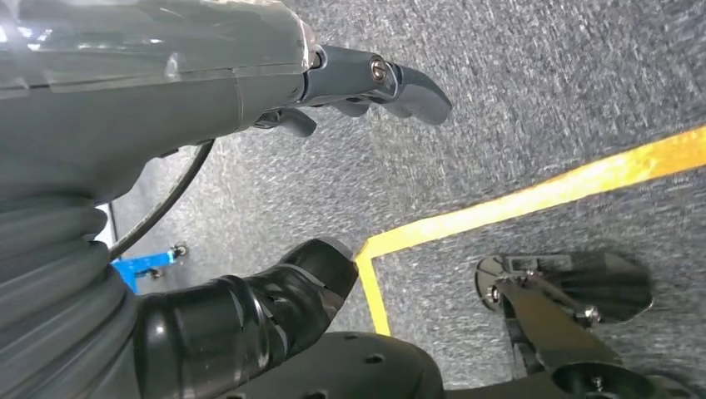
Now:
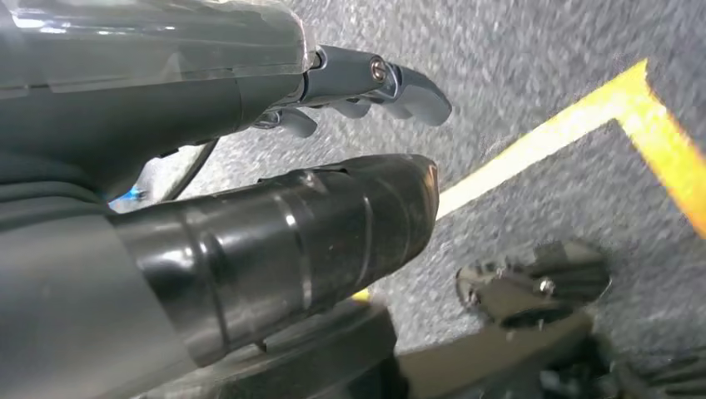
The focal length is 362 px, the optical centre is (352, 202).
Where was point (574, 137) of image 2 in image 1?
[663, 173]
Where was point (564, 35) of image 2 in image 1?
[688, 50]
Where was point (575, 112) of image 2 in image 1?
[674, 145]
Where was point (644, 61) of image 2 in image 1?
out of view
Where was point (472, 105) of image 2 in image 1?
[548, 113]
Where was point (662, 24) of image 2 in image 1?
out of view
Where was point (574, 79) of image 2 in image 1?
[685, 106]
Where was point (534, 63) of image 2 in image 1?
[637, 78]
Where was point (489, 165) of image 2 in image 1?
[553, 184]
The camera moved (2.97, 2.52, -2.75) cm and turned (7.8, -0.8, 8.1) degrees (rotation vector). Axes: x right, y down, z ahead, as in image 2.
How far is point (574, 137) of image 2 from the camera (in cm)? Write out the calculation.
Match in image 1: (663, 173)
Lens distortion: small
Corrected for the turn = (663, 173) rotated by (-7.8, 0.8, -8.1) degrees = (665, 178)
Shift in x = 665 - 574 = 91 px
Pixels from centre = 665 - 352 = 313 px
Depth = (focal length * move right - pixels from centre * move ahead) / shift = (362 * 2.97 - 313 * (-2.75)) / 91 = (1075.14 - (-860.75)) / 91 = 1935.89 / 91 = 21.3 cm
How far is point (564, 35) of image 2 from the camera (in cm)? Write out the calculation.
Match in image 1: (688, 50)
Lens distortion: small
Corrected for the turn = (688, 50) rotated by (-7.8, 0.8, -8.1) degrees = (658, 60)
Shift in x = 658 - 564 = 94 px
Pixels from centre = 658 - 352 = 306 px
Depth = (focal length * move right - pixels from centre * move ahead) / shift = (362 * 2.97 - 306 * (-2.75)) / 94 = (1075.14 - (-841.5)) / 94 = 1916.64 / 94 = 20.4 cm
